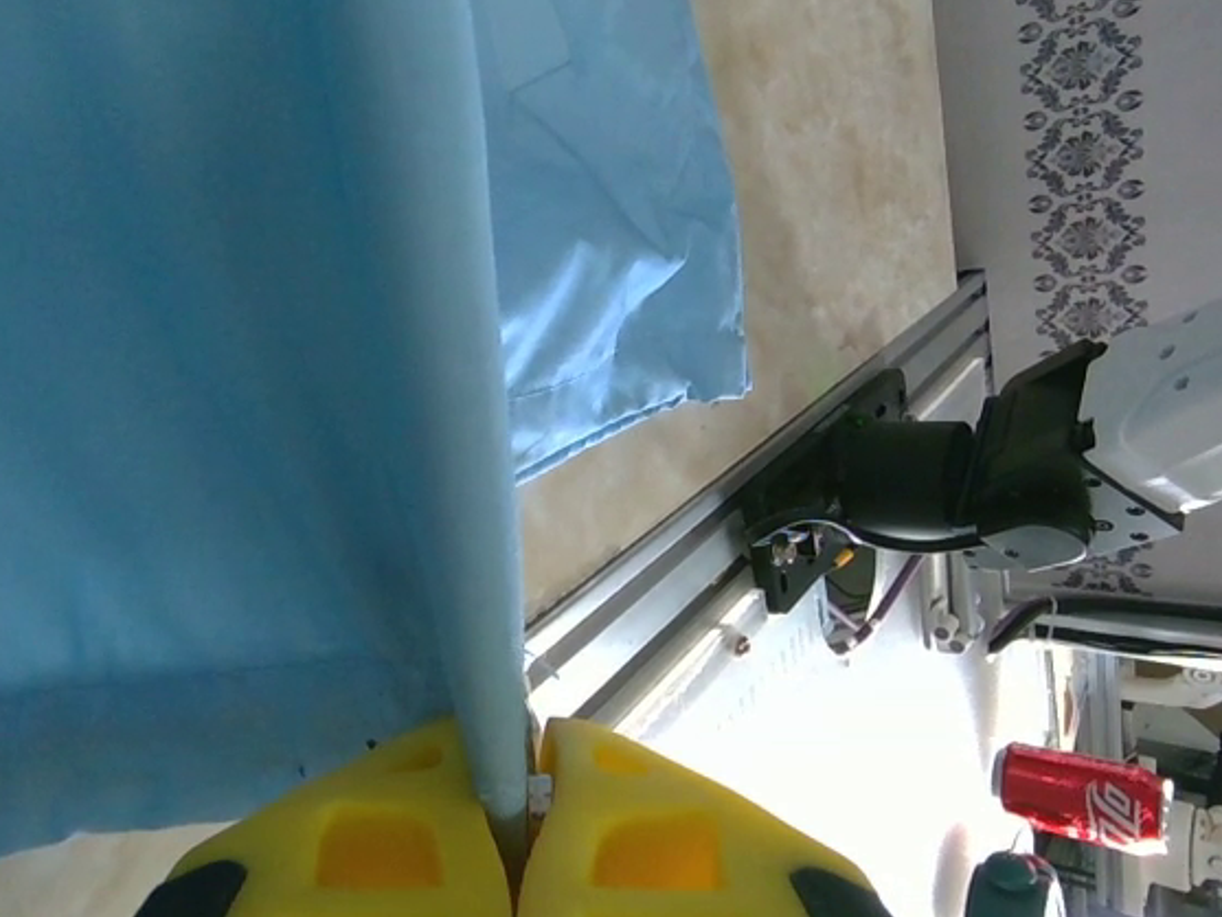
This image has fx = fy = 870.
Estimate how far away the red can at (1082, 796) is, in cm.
70.2
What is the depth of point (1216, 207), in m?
0.571
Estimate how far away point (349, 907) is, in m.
0.061
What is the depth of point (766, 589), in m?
0.418
